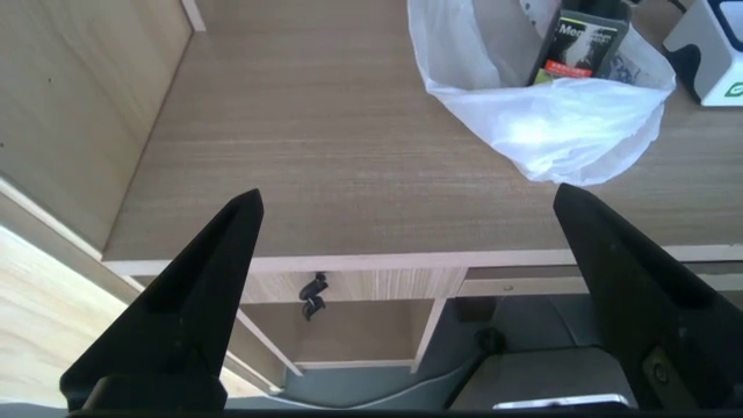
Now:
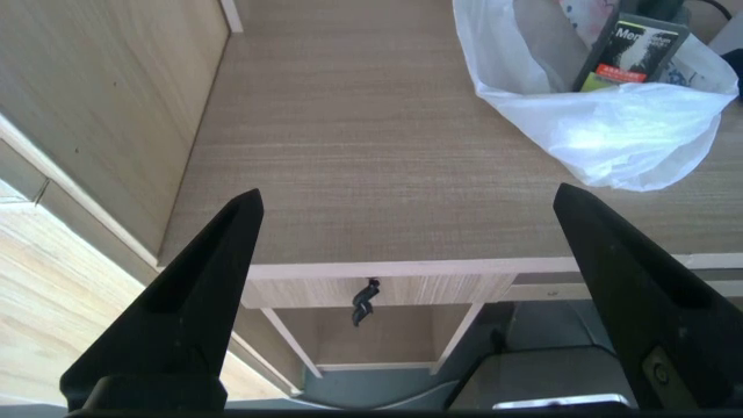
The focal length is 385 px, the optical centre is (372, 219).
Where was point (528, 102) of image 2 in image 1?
[473, 98]
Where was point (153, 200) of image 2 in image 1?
[99, 196]
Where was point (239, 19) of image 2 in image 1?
[201, 18]
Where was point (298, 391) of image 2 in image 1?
[278, 389]
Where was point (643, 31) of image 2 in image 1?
[585, 28]
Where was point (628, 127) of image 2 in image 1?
[565, 121]
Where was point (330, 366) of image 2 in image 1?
[309, 364]
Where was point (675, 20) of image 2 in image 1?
[614, 16]
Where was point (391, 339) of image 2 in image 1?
[370, 337]
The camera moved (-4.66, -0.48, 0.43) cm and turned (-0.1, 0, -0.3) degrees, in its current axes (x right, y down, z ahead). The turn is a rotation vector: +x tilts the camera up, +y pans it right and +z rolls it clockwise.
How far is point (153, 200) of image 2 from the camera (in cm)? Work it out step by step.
Same point in image 1: (99, 196)
Lens distortion: small
Without the rotation = (99, 196) rotated by (0.1, 0, 0.3) degrees = (99, 194)
Parallax in x = 99 - 153 = -54 px
Pixels from centre = 99 - 372 = -273 px
Depth = (focal length * move right - pixels from centre * move ahead) / parallax = (385 * (-4.66) - (-273) * 0.43) / (-54) = (-1794.1 - (-117.39)) / (-54) = -1676.71 / (-54) = 31.1 cm
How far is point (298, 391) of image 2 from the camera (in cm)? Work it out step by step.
Same point in image 1: (278, 389)
Lens distortion: small
Without the rotation = (278, 389) rotated by (0.1, 0, 0.3) degrees = (277, 388)
Parallax in x = 277 - 298 = -21 px
Pixels from centre = 277 - 372 = -95 px
Depth = (focal length * move right - pixels from centre * move ahead) / parallax = (385 * (-4.66) - (-95) * 0.43) / (-21) = (-1794.1 - (-40.85)) / (-21) = -1753.25 / (-21) = 83.5 cm
